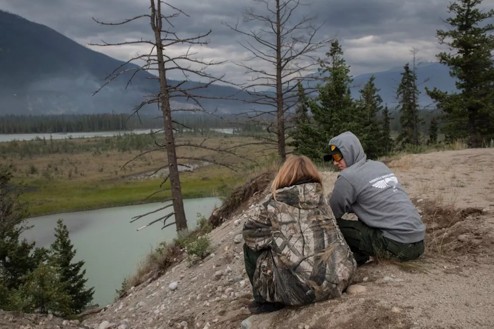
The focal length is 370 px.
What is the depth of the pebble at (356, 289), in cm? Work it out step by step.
Opposite edges: (346, 290), (366, 289)
Real span ≈ 21.3 cm
Span in pixels = √((366 − 346)² + (290 − 289)²) = 20 px
Depth = focal length × real span ÷ span in pixels = 370 × 21.3 ÷ 20 = 394.1 cm
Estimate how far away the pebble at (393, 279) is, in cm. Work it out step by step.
Opposite edges: (382, 279), (403, 279)
Real span ≈ 22.6 cm
Span in pixels = 403 − 382 = 21 px
Depth = focal length × real span ÷ span in pixels = 370 × 22.6 ÷ 21 = 398.2 cm
